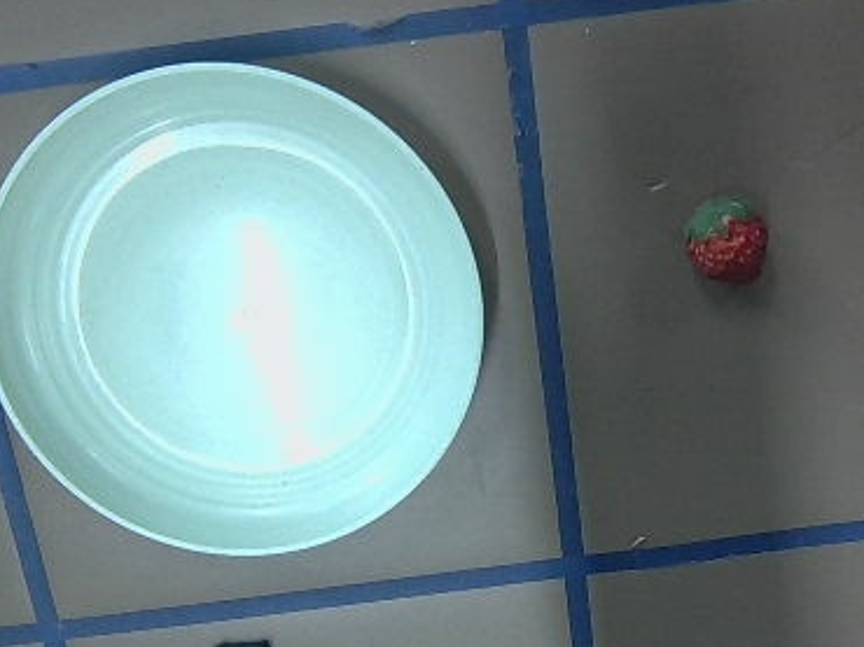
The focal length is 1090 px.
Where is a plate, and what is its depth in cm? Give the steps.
Location: (232, 302)
Edge pixels: (230, 64), (230, 552)
Size in pixels = 552 - 64 = 488 px
True size ≈ 19.7 cm
Depth = focal length * true size / size in pixels = 1090 * 19.7 / 488 = 44.0 cm
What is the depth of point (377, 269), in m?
0.443
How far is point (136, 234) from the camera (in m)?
0.437
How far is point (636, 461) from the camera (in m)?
0.477
